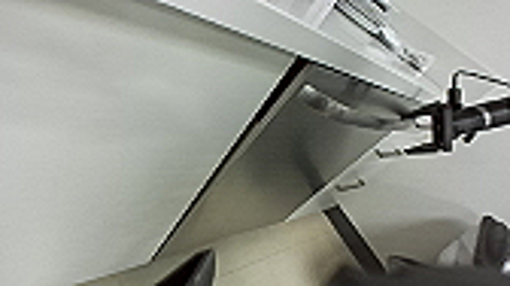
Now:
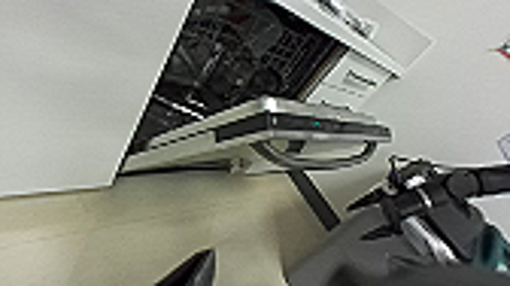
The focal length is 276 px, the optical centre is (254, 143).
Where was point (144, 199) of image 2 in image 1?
hidden
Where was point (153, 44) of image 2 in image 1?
[220, 137]
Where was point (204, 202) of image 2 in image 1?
[244, 259]
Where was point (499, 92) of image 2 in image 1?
out of view
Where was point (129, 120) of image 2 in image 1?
[179, 205]
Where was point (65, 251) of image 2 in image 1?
out of view
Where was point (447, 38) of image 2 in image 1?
out of view
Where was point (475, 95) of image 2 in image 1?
out of view
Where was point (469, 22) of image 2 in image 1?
out of view
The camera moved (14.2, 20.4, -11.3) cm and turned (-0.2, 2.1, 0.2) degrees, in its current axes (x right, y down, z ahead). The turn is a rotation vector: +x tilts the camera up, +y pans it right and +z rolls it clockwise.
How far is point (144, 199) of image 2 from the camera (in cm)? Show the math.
In image 1: hidden, so can't triangulate
Estimated depth: about 107.6 cm
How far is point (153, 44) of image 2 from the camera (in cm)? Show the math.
In image 1: (220, 137)
Lens distortion: small
Without the rotation = (220, 137) rotated by (0.2, -2.1, -0.2) degrees = (210, 136)
Parallax in y = 136 - 44 = 92 px
Pixels from centre = 136 - 143 = -7 px
Depth = (focal length * move down - pixels from centre * move ahead) / parallax = (276 * 20.4 - (-7) * (-11.3)) / 92 = (5630.4 - 79.1) / 92 = 5551.3 / 92 = 60.3 cm
